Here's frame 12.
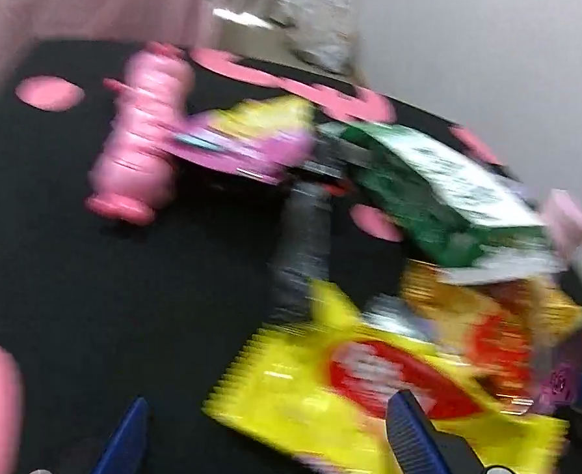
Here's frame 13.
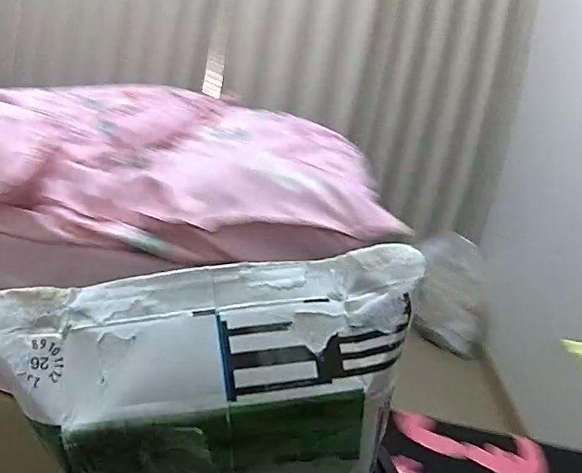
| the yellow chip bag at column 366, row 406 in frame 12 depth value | 133 mm |
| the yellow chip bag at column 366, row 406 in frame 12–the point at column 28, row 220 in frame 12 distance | 162 mm |
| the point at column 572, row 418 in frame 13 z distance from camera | 1183 mm |
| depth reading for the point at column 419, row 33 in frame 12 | 1242 mm |
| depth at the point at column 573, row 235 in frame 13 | 1455 mm |
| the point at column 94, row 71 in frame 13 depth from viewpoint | 2334 mm |
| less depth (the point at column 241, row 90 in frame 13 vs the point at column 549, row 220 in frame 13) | the point at column 549, row 220 in frame 13 |
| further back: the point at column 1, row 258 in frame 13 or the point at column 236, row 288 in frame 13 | the point at column 1, row 258 in frame 13 |
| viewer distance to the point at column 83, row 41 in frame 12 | 297 mm |
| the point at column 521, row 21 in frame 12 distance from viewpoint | 775 mm |
